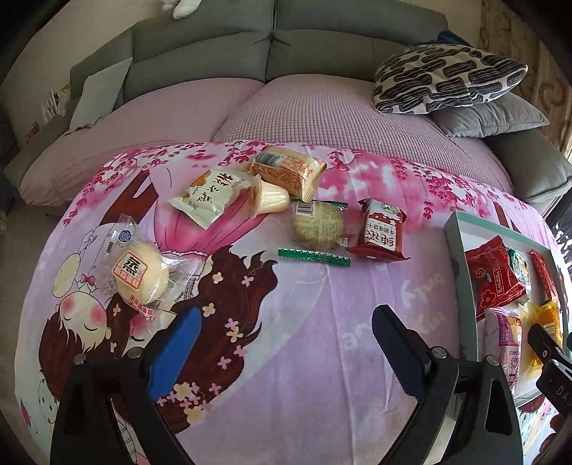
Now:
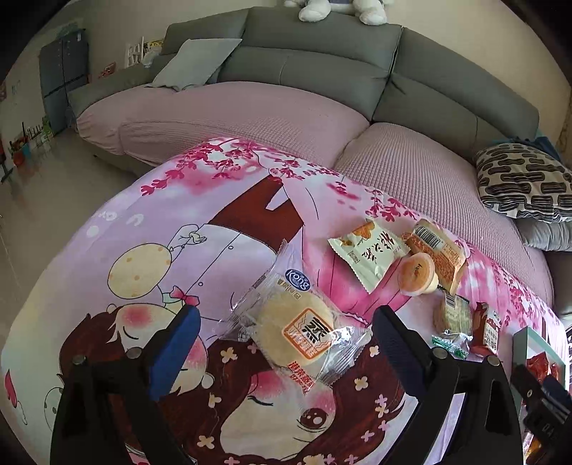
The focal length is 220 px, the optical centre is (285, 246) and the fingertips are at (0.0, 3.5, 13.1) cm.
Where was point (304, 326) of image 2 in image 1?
[123, 264]
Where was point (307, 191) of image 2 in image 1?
[168, 170]
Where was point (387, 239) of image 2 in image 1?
[224, 178]
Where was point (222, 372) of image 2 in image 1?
[114, 324]
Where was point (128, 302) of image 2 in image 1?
[63, 298]
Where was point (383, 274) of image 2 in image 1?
[223, 209]
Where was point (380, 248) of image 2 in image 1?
[216, 188]
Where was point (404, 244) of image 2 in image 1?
[249, 176]
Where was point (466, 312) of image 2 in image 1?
[333, 214]
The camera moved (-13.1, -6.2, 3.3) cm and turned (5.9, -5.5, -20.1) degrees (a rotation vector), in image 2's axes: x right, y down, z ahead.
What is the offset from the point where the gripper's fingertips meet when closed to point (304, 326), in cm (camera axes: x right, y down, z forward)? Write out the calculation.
Same point in image 1: (123, 264)
Lens distortion: too large to triangulate
Depth by eye ≈ 12.7 cm
Right of the camera ≈ 1.2 cm
Down from the camera ≈ 4.8 cm
Offset = (right, down, depth) − fingertips = (1.2, 4.8, 12.7) − (0.0, 3.5, 13.1) = (1.2, 1.3, -0.4) cm
If I closed now, would that point be between the fingertips? maybe
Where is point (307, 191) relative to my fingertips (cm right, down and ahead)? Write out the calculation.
Same point in image 1: (168, 170)
Lens distortion: too large to triangulate
Depth by eye ≈ 27.6 cm
Right of the camera ≈ 2.9 cm
Down from the camera ≈ -7.1 cm
Offset = (right, down, depth) − fingertips = (2.9, -7.1, 27.6) − (0.0, 3.5, 13.1) = (2.9, -10.6, 14.5) cm
If I closed now, would that point be between the fingertips? no
